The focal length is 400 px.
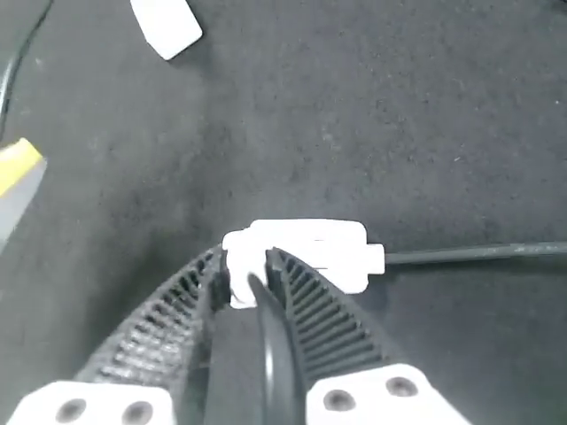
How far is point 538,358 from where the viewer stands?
5.72 inches

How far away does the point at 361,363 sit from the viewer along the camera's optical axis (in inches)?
3.33

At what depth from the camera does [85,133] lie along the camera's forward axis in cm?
24.8

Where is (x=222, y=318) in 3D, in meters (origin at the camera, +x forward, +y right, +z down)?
(0.187, -0.026, 0.052)

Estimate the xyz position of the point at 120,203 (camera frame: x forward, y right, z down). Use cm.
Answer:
(22.5, -8.8, -0.2)

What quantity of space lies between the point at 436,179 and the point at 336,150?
0.048 meters

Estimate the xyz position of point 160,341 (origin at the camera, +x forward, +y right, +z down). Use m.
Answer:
(0.088, -0.025, 0.029)

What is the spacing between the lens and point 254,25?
0.230m

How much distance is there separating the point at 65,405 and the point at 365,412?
5.3cm

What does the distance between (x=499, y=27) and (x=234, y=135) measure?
0.445 ft

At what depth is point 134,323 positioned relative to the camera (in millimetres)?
92

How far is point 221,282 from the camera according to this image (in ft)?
0.378

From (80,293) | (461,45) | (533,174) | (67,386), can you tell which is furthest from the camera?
(80,293)

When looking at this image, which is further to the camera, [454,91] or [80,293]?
[80,293]

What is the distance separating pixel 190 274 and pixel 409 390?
0.211 ft

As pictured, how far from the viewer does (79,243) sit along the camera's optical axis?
8.87 inches

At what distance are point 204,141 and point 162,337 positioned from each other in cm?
14.7

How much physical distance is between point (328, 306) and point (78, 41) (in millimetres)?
269

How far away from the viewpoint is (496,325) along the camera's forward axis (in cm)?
15.3

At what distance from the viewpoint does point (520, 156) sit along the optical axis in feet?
0.551

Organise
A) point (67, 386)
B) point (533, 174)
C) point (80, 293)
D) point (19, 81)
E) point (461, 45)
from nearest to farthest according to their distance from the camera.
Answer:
point (67, 386) → point (533, 174) → point (461, 45) → point (80, 293) → point (19, 81)

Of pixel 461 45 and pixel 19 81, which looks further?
pixel 19 81

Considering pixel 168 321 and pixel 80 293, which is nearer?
pixel 168 321
